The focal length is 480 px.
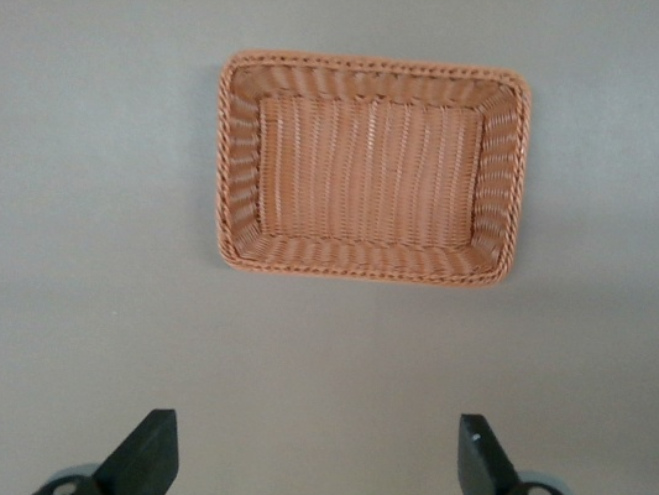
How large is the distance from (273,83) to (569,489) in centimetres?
68.0

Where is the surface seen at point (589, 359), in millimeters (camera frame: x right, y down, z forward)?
(352, 152, 629)

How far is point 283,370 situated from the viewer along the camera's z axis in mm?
648

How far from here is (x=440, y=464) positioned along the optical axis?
0.66 m

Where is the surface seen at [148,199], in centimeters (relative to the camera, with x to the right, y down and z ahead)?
(-22.9, -6.0, 61.8)

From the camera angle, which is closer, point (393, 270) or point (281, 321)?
point (393, 270)

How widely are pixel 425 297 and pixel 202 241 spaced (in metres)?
0.30

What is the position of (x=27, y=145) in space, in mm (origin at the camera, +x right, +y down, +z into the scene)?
(-376, -127, 613)

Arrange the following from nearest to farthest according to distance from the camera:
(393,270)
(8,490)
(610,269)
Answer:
(393,270) → (610,269) → (8,490)

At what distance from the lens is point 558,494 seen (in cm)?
10.2

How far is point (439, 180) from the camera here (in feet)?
1.96

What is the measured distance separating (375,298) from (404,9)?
356 millimetres

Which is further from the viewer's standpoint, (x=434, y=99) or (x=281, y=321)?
(x=281, y=321)

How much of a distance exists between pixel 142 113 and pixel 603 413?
2.390 ft

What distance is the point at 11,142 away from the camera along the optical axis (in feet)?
2.01

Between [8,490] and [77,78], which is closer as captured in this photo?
[77,78]

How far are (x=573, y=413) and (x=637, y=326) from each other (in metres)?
0.15

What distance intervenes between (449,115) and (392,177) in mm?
101

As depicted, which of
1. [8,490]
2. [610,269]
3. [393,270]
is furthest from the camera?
[8,490]

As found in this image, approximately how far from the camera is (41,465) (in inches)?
26.88

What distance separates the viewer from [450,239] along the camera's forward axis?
0.61 m

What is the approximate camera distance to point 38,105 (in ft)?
1.98

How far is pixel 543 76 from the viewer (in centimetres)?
57.5
